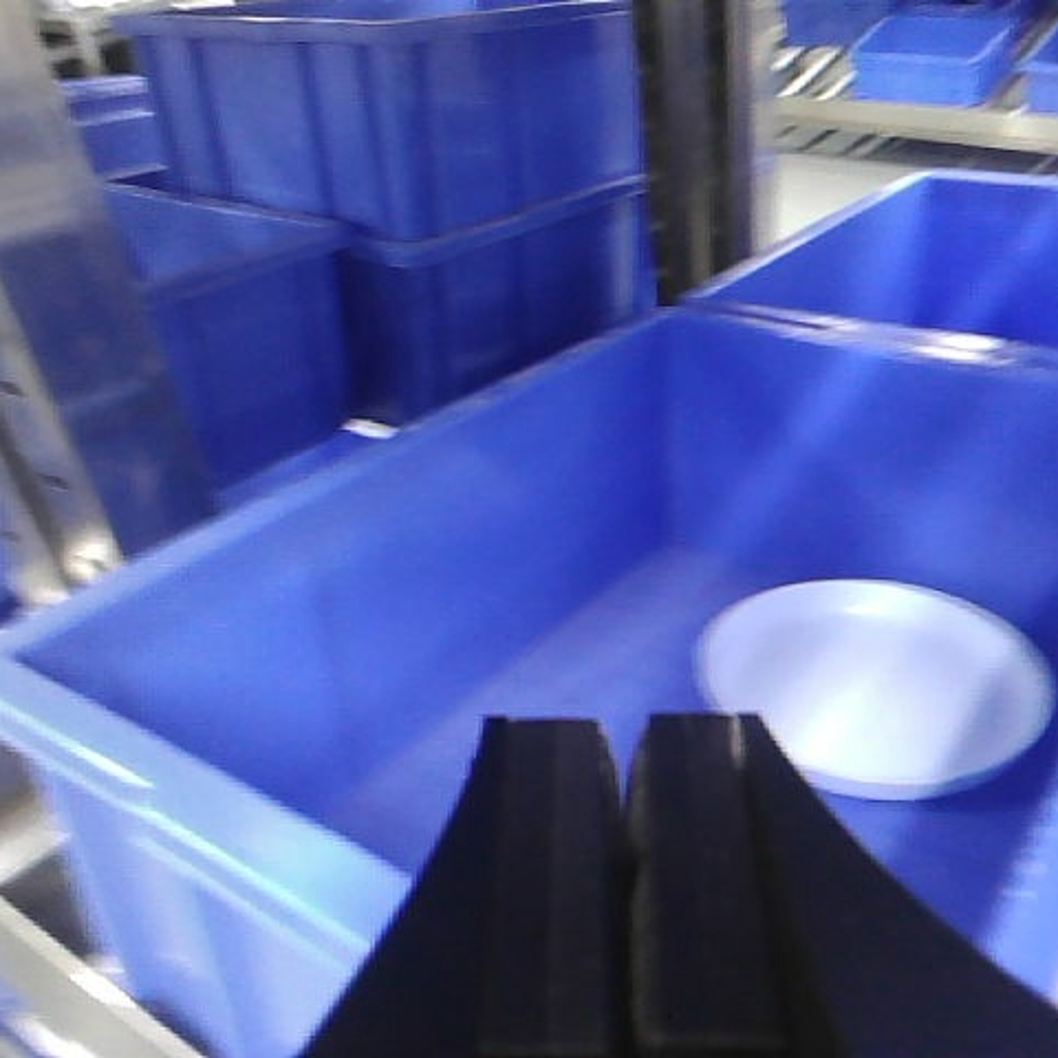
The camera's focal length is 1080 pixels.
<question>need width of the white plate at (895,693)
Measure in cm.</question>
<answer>18.1cm.</answer>
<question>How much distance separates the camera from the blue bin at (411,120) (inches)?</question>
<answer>31.4in.</answer>
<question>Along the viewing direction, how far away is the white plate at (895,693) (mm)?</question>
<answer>586mm.</answer>
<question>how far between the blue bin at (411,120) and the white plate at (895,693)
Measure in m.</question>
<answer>0.531m.</answer>
